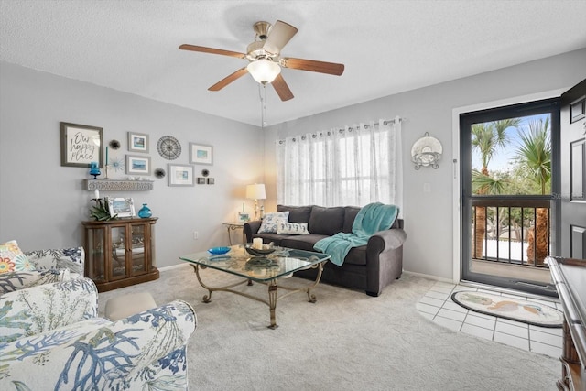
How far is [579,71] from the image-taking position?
8.68ft

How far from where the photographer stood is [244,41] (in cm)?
249

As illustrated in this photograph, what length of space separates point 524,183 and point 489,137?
26.3 inches

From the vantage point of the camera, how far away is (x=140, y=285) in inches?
134

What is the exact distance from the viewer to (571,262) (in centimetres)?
137

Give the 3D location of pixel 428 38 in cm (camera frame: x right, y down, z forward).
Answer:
(123, -142, 244)

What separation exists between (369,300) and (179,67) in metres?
3.24

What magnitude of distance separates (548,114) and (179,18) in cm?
381

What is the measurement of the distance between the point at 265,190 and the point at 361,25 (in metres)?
3.45

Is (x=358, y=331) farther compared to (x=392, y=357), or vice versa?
(x=358, y=331)

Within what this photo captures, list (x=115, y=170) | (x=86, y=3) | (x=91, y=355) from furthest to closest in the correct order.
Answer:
(x=115, y=170) → (x=86, y=3) → (x=91, y=355)

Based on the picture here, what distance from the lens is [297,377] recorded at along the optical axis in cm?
165

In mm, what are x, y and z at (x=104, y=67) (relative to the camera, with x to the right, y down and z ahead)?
(-2065, -1407, 2955)

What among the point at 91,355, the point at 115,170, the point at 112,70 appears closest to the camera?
the point at 91,355

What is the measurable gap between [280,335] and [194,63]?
9.19 feet

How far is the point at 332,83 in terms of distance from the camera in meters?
3.46

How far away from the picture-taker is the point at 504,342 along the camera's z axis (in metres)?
2.01

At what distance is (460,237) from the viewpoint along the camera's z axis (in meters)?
3.34

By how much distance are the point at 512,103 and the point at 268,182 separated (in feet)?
12.9

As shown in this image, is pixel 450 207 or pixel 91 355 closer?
pixel 91 355

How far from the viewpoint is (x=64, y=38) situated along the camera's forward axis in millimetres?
2398

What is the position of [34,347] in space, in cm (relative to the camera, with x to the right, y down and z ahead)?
(-88, 52, 92)

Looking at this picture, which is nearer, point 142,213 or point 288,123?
point 142,213
